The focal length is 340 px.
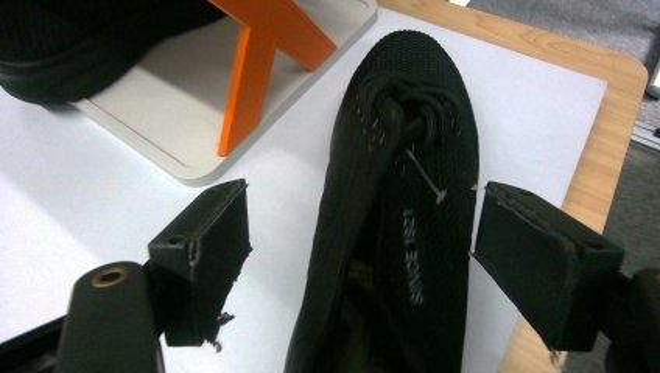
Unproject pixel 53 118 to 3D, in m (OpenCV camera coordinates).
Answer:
(-0.240, -0.059, 0.293)

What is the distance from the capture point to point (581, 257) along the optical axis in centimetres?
6.4

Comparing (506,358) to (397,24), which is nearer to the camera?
(506,358)

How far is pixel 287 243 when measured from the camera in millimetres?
223

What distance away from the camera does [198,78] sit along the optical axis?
0.295m

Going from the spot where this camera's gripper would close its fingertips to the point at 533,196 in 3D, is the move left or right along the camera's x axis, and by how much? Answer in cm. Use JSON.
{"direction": "right", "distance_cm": 4.5}

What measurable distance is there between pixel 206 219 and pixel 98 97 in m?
0.287

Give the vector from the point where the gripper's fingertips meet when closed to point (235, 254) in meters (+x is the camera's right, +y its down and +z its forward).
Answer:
(-0.034, 0.012, -0.021)

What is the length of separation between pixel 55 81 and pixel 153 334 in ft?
0.994

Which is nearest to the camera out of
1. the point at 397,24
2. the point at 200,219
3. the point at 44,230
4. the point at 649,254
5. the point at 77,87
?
the point at 200,219

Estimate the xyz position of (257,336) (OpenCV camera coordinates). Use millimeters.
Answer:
(-42, 87, 195)

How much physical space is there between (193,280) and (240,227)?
0.089ft

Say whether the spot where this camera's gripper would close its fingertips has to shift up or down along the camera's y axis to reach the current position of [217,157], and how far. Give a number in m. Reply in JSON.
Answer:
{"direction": "up", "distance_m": 0.027}

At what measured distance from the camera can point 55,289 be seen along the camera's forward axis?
21.4 cm

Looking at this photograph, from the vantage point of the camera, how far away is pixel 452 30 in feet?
1.130

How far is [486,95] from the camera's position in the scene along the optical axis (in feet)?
0.922

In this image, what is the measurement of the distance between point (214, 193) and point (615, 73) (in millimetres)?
380

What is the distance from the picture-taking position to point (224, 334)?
0.644 feet

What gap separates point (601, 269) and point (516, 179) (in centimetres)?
19.5

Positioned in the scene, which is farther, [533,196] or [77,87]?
[77,87]

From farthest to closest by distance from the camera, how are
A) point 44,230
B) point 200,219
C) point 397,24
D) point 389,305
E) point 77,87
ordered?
point 397,24 > point 77,87 > point 44,230 > point 389,305 > point 200,219

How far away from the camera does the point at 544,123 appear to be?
0.264 m

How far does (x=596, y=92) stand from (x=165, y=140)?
35.1 centimetres

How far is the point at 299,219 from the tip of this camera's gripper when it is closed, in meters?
0.124

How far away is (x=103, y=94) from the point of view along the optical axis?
293 millimetres

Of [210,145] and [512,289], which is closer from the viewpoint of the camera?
[512,289]

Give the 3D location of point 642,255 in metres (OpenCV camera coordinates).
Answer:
(0.757, 0.169, 0.815)
